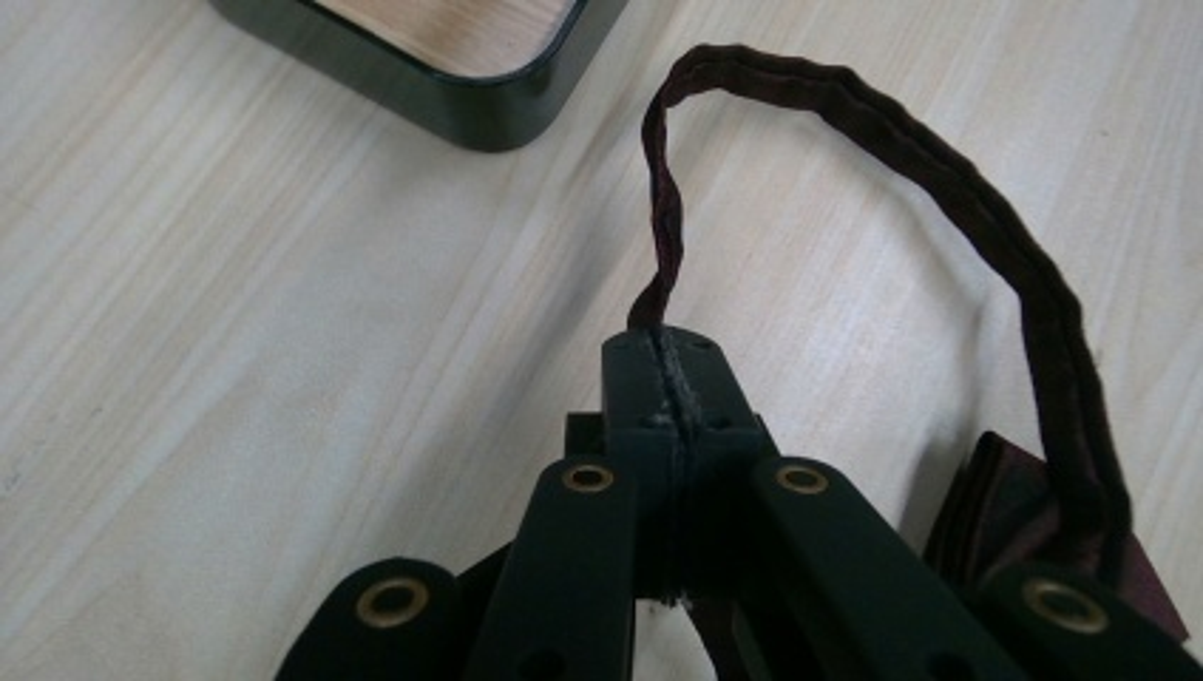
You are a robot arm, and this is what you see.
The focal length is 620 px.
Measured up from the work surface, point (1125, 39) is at 0.0 centimetres.
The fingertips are 3.0 centimetres off the work surface.
